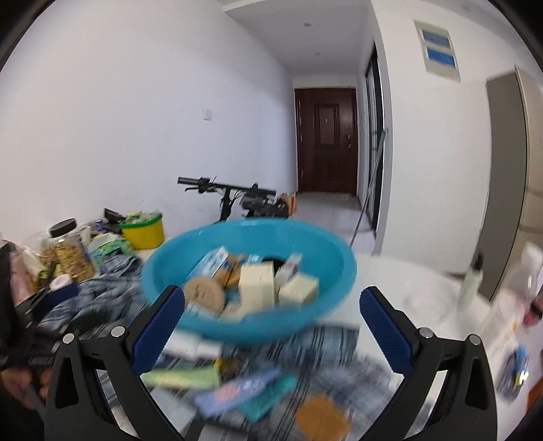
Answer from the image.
Q: How long would a straight line from the point at (164, 257) to the point at (299, 183) be in feet?
A: 13.2 ft.
Q: please estimate depth for the point at (262, 57)
(Unit: feet)
A: 6.4 ft.
Q: Is it the point at (175, 206) or the point at (164, 257) that's farther from the camera?
A: The point at (175, 206).
Q: depth of the point at (299, 183)
(Unit: feet)
A: 13.7 ft.
Q: Tell me if the point at (174, 65) is nearer to the camera than 1.6 ft. (Y/N)
A: N.
Q: Camera-to-point at (335, 107) range in feet?
A: 11.0 ft.
Q: Distance of the point at (337, 163) from the lens in feet?
A: 12.4 ft.
Q: distance the point at (174, 65) and the point at (335, 107)
(Unit: feet)
A: 10.9 ft.
